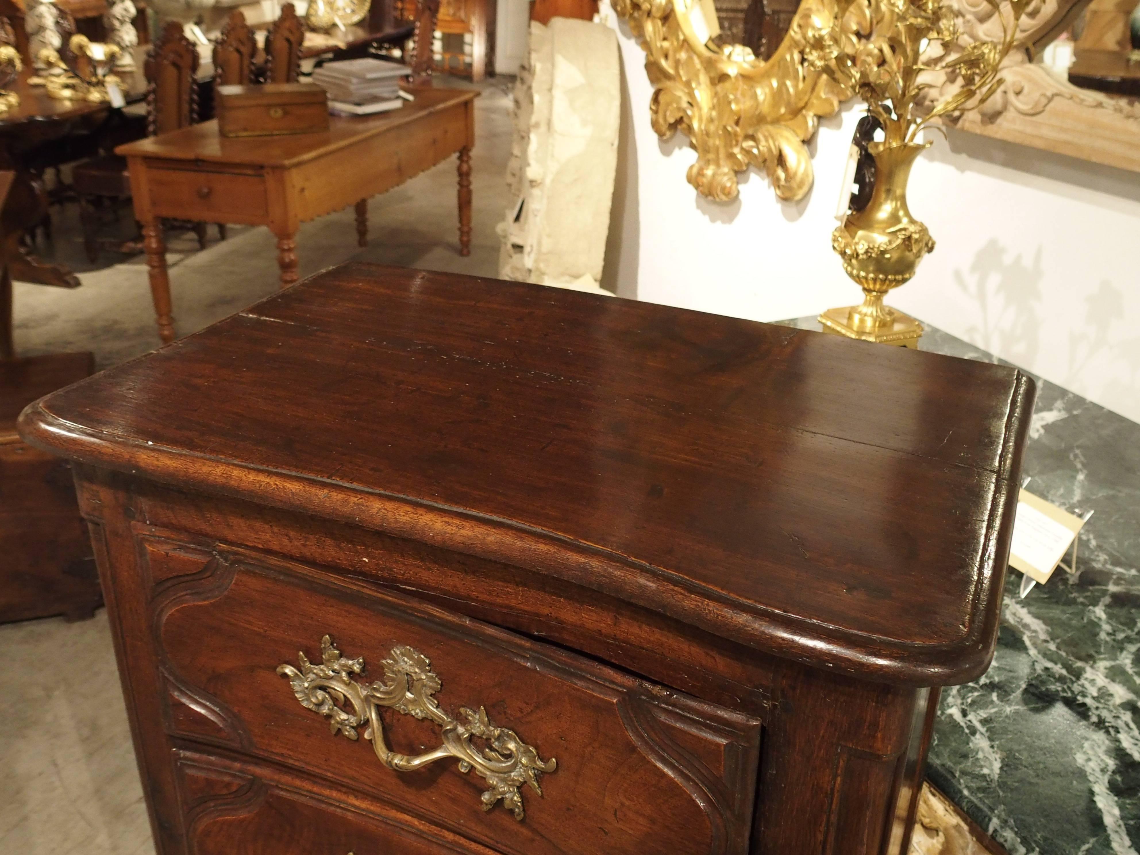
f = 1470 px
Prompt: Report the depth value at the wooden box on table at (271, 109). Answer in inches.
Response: 193.0

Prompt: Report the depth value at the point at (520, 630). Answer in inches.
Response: 88.9

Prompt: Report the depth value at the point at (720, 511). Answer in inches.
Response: 86.8

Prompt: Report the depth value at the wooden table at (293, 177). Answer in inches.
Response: 184.4

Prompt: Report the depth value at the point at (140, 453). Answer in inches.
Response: 89.4

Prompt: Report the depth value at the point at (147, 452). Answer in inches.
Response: 89.3

